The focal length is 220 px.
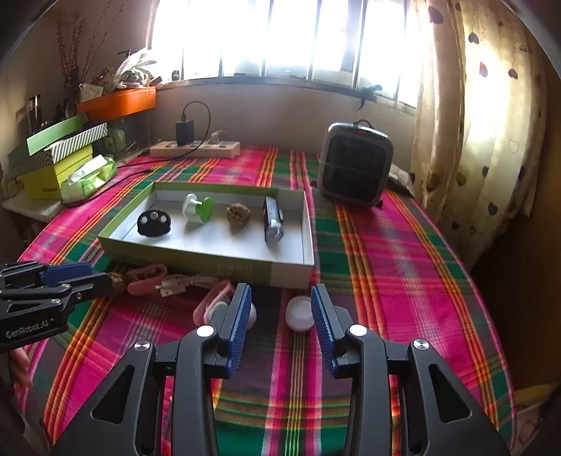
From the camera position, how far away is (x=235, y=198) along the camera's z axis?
307 mm

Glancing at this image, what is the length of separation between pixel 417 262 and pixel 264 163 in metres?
0.379

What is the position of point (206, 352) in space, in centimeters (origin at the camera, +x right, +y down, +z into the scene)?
(-2.8, 4.4, 6.9)

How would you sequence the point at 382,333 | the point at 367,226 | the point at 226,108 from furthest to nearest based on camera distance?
the point at 226,108, the point at 367,226, the point at 382,333

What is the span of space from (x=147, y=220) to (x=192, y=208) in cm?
6.2

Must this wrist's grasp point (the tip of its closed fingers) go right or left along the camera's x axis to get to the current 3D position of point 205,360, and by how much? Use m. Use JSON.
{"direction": "left", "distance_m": 0.028}

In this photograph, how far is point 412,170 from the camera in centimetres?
50.3

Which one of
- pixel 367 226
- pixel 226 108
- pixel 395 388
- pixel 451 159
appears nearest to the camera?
pixel 395 388

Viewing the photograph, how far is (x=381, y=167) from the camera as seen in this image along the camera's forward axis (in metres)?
0.297

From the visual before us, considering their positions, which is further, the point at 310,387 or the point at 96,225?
the point at 96,225

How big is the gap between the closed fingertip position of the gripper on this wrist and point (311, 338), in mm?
69

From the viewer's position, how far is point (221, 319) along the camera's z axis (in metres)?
0.087

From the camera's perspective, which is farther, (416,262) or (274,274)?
(416,262)

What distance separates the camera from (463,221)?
0.620 metres

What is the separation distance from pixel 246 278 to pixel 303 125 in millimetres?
535

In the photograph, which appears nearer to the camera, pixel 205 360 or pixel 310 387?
pixel 205 360

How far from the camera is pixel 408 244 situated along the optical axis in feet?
0.935

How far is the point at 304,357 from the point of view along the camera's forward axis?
5.98 inches

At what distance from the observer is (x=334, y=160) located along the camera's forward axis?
323 millimetres

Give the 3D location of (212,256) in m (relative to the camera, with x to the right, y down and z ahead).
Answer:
(-0.059, 0.019, 0.182)

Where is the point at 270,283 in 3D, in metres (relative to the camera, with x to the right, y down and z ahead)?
(-0.009, 0.046, 0.199)

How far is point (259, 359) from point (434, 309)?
0.650 ft

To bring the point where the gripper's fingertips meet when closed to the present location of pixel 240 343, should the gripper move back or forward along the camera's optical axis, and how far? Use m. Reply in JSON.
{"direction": "back", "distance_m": 0.047}

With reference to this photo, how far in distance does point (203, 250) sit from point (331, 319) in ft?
0.611

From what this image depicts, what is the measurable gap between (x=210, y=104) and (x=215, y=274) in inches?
23.19

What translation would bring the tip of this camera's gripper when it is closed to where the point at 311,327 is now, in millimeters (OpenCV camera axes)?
(27, 45, 46)

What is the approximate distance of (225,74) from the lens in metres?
0.519
